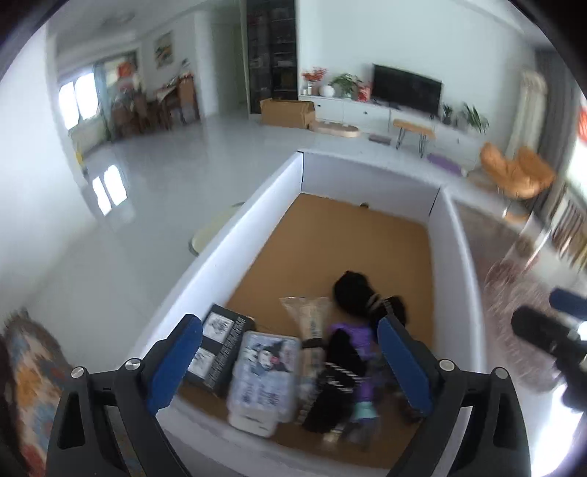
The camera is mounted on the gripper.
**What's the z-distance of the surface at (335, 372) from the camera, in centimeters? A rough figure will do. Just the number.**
22

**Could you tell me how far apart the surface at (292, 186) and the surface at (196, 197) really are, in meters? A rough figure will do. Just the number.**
1.38

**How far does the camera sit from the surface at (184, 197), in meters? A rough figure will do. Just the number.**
1.64

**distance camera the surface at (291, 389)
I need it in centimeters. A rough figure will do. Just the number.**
22

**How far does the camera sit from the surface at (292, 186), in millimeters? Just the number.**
491

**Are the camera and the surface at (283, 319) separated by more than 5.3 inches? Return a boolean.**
true

